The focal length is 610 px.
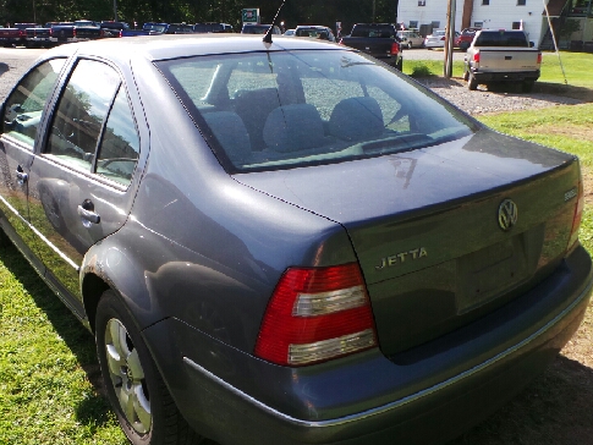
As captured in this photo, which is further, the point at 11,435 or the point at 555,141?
the point at 555,141

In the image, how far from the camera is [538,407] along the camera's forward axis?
9.63ft

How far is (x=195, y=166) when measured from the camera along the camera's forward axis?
7.16 feet

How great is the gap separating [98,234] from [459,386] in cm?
154

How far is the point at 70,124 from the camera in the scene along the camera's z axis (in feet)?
9.85

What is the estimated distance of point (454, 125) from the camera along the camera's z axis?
2.96 metres

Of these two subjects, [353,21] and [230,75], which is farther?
[353,21]

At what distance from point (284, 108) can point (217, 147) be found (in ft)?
1.67

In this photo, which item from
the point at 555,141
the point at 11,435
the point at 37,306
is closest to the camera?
the point at 11,435

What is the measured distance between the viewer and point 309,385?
5.92 ft

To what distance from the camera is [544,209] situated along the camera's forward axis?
237cm

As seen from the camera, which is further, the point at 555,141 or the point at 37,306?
the point at 555,141

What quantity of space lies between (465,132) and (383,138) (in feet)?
1.62

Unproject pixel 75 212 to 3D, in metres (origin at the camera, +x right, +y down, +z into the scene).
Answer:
(-1.00, -0.05, 2.74)

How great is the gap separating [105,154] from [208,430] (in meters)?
1.26

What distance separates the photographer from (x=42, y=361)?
132 inches

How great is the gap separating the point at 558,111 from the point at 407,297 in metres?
11.5

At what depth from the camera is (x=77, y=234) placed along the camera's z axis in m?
2.73

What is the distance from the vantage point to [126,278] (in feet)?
7.52

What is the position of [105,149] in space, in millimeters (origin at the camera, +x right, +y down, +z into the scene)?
(-837, -319, 2648)

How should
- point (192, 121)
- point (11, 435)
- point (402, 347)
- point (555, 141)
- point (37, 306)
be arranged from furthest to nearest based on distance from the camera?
point (555, 141)
point (37, 306)
point (11, 435)
point (192, 121)
point (402, 347)

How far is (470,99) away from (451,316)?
1384cm

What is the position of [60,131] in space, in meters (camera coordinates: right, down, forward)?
(-1.21, -0.47, 3.08)
